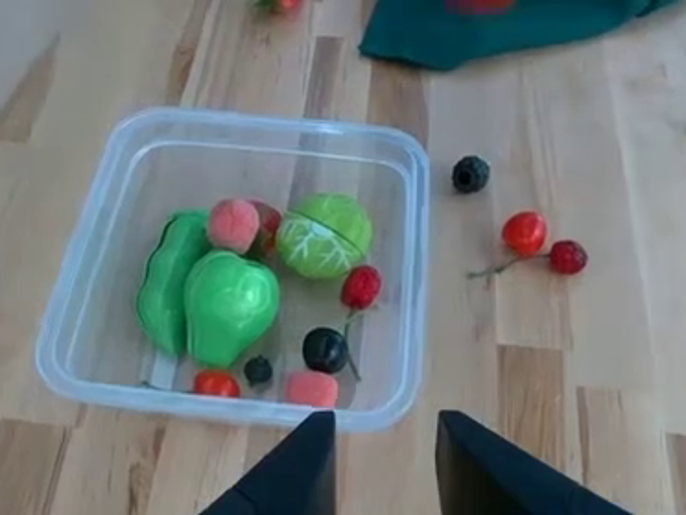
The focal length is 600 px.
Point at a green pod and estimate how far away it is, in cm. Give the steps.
Location: (185, 246)
Opposite edges: (155, 345), (190, 211)
Size in the image = sqrt((190 - 155)^2 + (345 - 211)^2) = 138 px
Physical size ≈ 8.3 cm
Distance = focal length * physical size / size in the image = 600 * 8.3 / 138 = 36.1 cm
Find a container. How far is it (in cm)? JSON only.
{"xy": [189, 157], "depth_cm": 40.4}
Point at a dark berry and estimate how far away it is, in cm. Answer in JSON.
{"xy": [471, 168], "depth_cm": 38.2}
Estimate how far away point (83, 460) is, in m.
0.313
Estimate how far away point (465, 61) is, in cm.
45.5
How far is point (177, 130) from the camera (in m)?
0.401
